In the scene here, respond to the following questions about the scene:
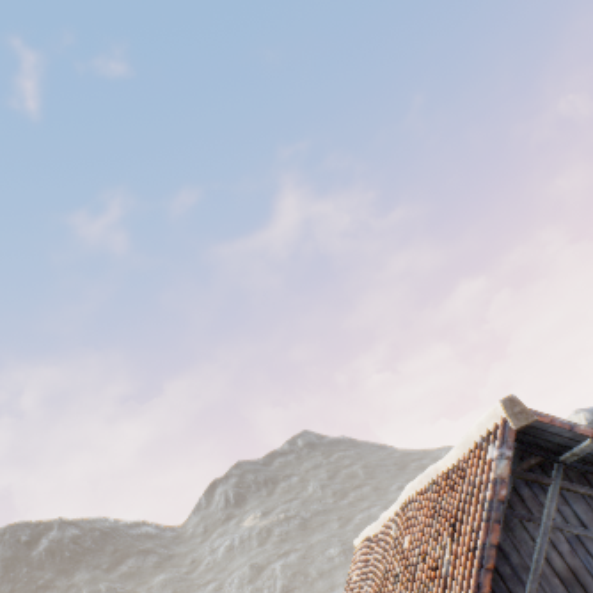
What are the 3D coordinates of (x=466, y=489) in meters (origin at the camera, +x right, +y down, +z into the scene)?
(1.80, 2.14, 6.24)

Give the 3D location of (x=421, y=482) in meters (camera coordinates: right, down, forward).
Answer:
(1.74, 2.72, 8.15)

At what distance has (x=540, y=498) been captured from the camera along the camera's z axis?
6.13 meters

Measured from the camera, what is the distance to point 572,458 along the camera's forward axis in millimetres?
6211

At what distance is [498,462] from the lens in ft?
18.4

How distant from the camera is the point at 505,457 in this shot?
5633 mm

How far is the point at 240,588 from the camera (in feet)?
234

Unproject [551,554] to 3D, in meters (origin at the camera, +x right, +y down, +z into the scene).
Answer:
(2.53, 2.65, 5.81)

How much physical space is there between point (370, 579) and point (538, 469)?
456 cm

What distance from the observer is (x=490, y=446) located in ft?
19.4

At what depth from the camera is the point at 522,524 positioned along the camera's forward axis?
5.94m

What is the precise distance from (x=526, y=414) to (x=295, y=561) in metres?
76.2

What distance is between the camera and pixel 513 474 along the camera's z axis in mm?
6204

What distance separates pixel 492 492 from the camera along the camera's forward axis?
17.8ft

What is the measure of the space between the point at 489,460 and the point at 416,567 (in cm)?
217
